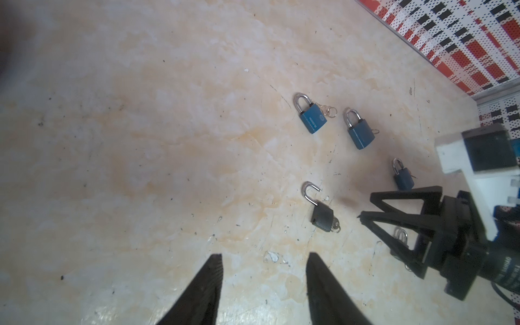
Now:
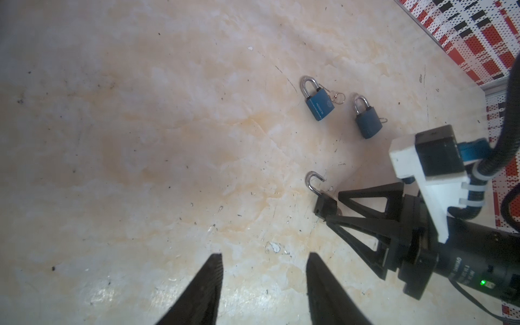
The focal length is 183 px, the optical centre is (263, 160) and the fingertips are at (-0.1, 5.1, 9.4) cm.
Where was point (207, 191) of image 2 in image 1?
[206, 202]
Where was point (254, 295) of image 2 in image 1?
[253, 305]
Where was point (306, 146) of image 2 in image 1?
[301, 158]
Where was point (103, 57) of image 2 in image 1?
[114, 83]
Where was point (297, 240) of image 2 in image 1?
[295, 249]
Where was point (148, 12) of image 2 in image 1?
[155, 42]
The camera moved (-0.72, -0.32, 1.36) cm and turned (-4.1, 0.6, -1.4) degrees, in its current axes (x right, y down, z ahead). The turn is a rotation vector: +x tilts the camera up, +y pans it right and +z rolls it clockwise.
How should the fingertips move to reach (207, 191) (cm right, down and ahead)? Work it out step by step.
Match in image 1: (206, 202)
Lens distortion: small
With the camera's turn undone = (206, 202) rotated by (4.1, -0.6, 1.4) degrees = (204, 187)
Shift in y = 187 - 191 = -4 px, too small to triangulate
Depth by eye ~ 20.4 cm
Right of the camera ~ -6.3 cm
Down from the camera ~ 3.2 cm
From the fingertips = (right, down, depth) - fingertips = (-6.3, 3.2, 20.4) - (-0.1, 5.1, 9.4) = (-6.2, -1.9, 11.0) cm
Between the fingers? no
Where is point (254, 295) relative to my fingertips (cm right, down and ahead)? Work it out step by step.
Match in image 1: (253, 305)
Lens distortion: small, but non-square pixels can throw off triangulation
Depth by eye ~ 21.2 cm
Right of the camera ~ -1.1 cm
Down from the camera ~ 14.6 cm
From the fingertips = (right, down, depth) - fingertips = (-1.1, 14.6, 21.2) - (-0.1, 5.1, 9.4) = (-1.0, 9.5, 11.8) cm
Between the fingers? no
